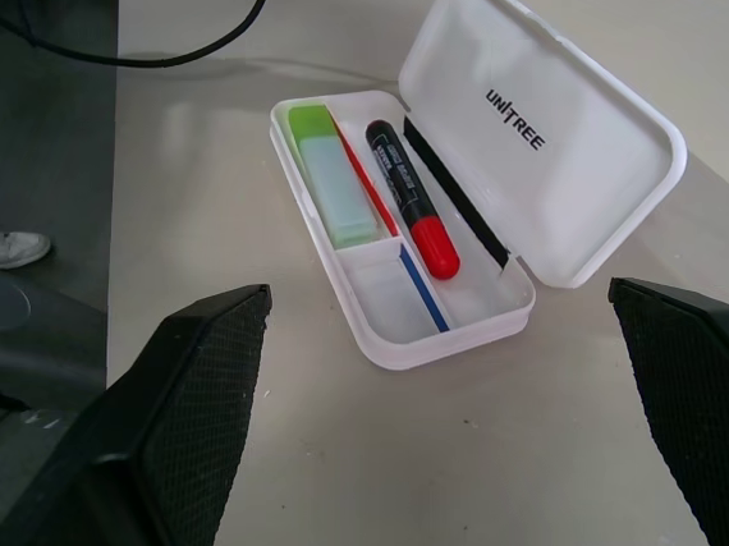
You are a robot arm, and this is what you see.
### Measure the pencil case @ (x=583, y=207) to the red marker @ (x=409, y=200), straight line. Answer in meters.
0.093

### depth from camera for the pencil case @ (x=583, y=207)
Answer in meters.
0.241

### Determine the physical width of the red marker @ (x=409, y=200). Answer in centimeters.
1.8

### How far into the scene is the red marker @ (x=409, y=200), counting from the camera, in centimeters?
28.3

